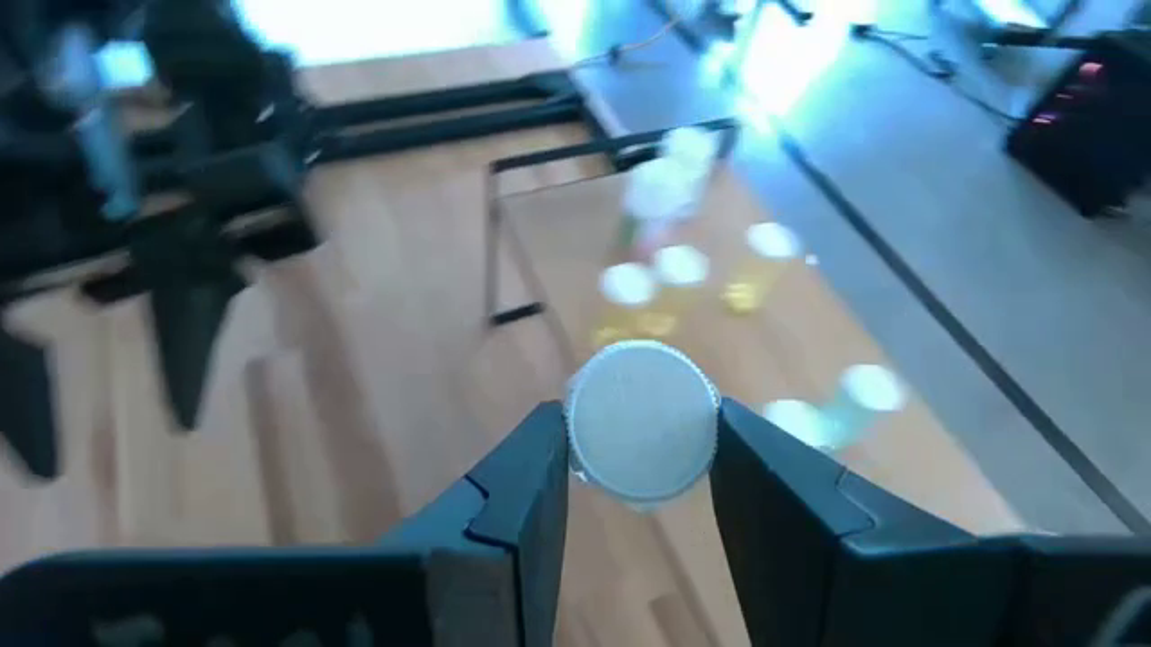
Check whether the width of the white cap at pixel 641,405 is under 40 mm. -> Yes.
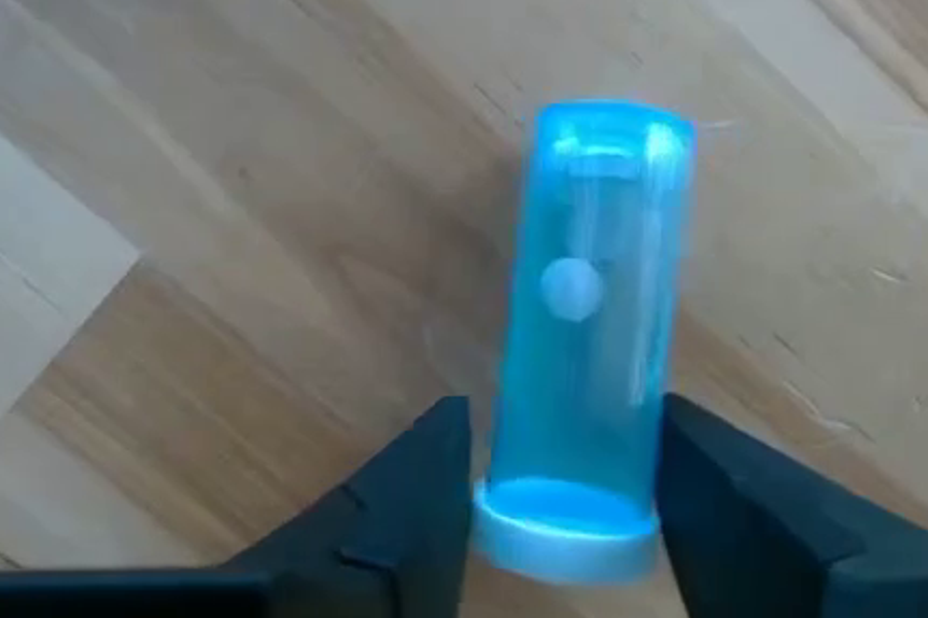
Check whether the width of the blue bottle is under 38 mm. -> Yes.
